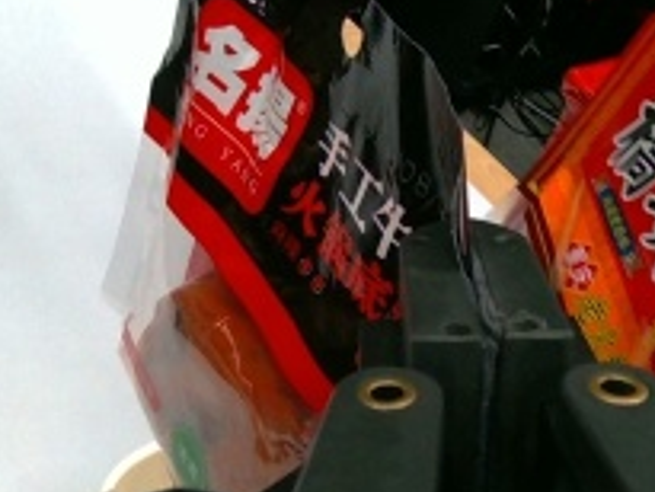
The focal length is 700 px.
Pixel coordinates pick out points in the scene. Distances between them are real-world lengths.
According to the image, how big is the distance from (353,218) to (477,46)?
1743 mm

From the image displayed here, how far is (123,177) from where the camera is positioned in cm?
41.8

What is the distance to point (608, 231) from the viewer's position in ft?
0.72

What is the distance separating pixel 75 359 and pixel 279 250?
227mm

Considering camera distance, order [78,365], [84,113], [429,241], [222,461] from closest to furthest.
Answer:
[429,241] < [222,461] < [78,365] < [84,113]

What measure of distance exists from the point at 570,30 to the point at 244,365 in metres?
2.14

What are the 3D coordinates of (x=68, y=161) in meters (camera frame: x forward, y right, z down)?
(0.414, -0.147, -0.049)

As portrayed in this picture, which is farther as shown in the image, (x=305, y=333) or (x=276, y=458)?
(x=276, y=458)

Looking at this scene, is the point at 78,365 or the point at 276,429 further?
the point at 78,365

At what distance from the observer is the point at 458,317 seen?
0.08 m

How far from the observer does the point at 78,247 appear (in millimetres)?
375

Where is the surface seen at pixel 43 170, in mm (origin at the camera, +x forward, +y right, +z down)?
(404, -158, -42)

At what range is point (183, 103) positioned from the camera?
154 millimetres

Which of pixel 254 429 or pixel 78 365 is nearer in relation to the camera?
pixel 254 429

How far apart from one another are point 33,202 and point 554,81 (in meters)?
2.02

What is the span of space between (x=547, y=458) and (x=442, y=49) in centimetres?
178.6

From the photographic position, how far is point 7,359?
0.32 m

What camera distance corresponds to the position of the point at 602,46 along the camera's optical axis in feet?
6.39

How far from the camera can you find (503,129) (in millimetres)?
1909

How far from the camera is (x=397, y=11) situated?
170.8 cm

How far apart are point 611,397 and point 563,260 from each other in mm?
170

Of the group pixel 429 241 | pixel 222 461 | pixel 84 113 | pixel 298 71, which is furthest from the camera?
pixel 84 113

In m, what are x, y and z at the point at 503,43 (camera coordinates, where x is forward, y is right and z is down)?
(1.823, 0.476, -0.549)
